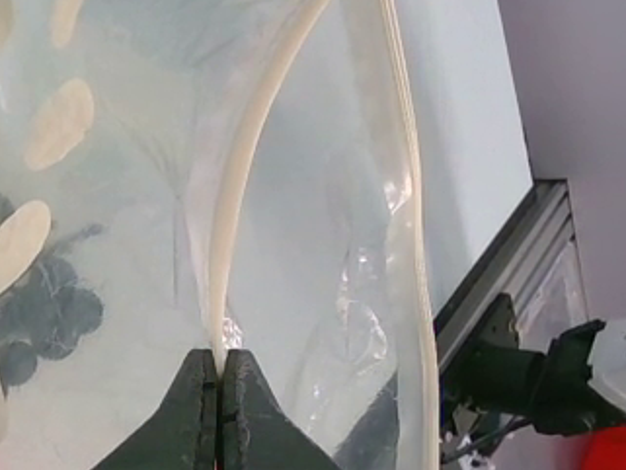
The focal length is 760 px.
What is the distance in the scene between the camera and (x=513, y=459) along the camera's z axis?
32.97 inches

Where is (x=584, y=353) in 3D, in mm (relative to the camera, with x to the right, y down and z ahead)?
(221, 99, 647)

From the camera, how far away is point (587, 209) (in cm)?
95.3

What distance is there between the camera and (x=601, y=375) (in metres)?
0.616

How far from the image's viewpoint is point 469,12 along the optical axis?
74.5 centimetres

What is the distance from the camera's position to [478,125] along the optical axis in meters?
0.766

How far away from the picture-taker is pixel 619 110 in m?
0.870

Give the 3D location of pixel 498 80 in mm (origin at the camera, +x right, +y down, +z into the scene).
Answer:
(183, -153, 798)

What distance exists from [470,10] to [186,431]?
70.7cm

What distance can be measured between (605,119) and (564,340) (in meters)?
0.317

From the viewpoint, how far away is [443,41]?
0.703m

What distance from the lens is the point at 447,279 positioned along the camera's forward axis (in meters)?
0.720

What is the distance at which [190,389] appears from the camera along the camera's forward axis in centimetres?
11.9

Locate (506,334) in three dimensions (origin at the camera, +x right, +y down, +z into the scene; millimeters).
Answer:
(191, 100, 782)
